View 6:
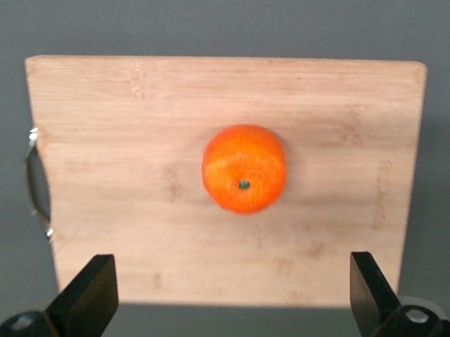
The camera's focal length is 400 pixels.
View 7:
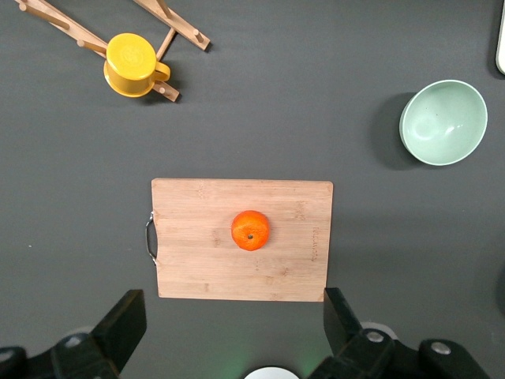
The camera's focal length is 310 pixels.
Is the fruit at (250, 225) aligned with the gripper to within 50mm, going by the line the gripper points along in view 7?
Yep

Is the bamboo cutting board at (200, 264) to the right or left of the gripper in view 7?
Left

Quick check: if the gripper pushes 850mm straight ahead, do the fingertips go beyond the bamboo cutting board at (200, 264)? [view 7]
Yep

